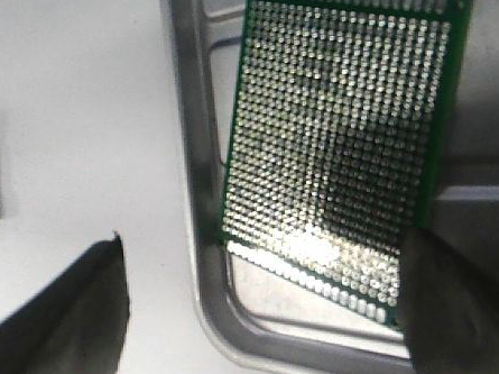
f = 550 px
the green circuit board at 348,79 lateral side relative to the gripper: Right
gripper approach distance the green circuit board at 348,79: 1.3 inches
